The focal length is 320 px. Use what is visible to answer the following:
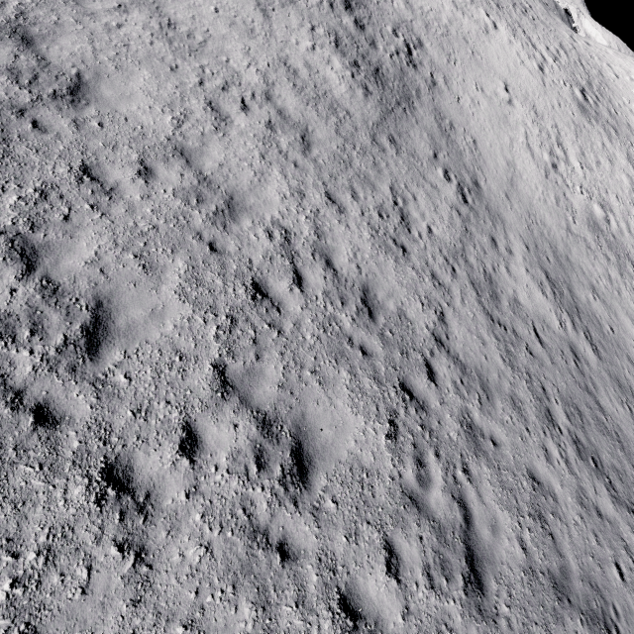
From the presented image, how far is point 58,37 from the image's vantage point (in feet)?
24.8

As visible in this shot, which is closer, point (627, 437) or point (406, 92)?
point (627, 437)

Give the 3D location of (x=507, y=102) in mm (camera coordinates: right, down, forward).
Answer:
(11495, -12929, 19109)

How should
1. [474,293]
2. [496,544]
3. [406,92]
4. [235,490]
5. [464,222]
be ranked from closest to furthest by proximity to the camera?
[235,490]
[496,544]
[474,293]
[464,222]
[406,92]

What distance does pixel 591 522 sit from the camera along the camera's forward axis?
26.8 ft

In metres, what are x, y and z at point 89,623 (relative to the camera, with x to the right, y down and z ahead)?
(-2.73, 3.68, 3.80)

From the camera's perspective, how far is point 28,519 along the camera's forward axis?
13.0ft

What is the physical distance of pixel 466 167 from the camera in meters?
14.1

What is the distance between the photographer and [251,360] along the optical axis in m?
6.16

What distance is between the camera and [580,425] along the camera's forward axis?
9898mm

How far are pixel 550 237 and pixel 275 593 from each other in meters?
17.8

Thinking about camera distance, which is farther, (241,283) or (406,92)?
(406,92)

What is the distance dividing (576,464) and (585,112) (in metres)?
27.8

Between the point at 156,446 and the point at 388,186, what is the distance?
10.2 m

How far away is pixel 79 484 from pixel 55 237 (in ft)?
13.7

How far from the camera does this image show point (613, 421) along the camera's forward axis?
10.8m

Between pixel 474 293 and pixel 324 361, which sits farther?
pixel 474 293

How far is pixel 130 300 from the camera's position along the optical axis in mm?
5680

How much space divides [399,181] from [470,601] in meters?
11.5

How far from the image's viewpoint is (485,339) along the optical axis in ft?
32.1

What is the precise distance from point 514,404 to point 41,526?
1038 centimetres

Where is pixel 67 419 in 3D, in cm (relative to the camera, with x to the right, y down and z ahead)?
(-360, 148, 458)

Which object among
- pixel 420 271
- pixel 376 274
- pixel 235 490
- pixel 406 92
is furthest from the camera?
pixel 406 92
